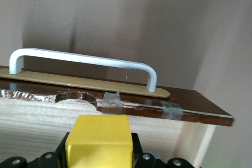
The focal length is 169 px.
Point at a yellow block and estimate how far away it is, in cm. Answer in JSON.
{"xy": [99, 147], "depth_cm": 12.8}
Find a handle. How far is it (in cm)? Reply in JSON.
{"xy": [83, 60], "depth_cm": 18.7}
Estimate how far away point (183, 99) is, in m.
0.20
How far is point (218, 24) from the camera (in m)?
0.32
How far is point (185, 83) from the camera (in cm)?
36.0
